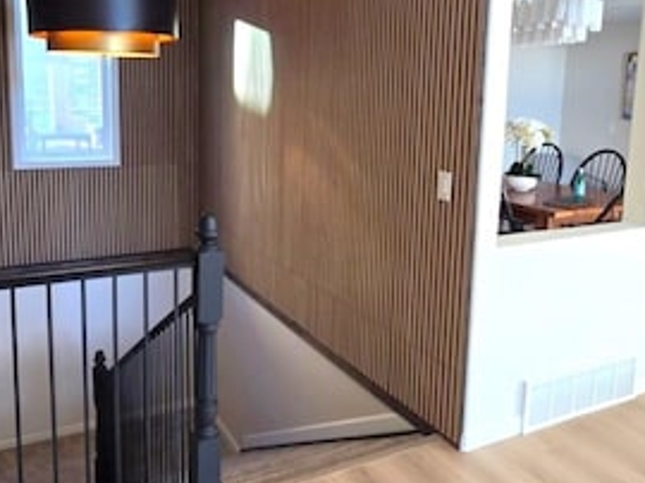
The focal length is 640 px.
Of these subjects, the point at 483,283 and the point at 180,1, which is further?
the point at 180,1

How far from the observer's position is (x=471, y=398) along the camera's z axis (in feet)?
9.12

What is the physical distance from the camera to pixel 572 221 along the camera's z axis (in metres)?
3.95

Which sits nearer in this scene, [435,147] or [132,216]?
[435,147]

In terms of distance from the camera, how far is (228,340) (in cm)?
515

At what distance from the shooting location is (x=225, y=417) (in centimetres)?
540

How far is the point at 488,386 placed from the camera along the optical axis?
2820 millimetres

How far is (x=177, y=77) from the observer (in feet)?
17.7

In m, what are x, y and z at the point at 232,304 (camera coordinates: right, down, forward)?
(-0.69, 0.47, 5.05)

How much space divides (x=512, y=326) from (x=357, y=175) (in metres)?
1.08

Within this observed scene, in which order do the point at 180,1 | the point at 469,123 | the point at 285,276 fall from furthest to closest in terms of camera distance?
the point at 180,1 > the point at 285,276 > the point at 469,123

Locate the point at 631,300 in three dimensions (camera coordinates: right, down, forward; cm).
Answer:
(154, 28, 318)

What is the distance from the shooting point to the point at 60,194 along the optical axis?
17.3ft

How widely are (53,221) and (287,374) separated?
8.12 ft

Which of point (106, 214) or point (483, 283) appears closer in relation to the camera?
point (483, 283)

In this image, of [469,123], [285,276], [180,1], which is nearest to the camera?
[469,123]

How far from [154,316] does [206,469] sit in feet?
11.7

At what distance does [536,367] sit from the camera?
295cm

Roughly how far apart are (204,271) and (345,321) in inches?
58.3

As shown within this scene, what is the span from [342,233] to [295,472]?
4.07 feet

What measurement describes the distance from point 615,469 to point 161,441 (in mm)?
2823

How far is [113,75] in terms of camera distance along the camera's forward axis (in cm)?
518

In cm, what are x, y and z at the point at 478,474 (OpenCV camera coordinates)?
(64, 93, 266)
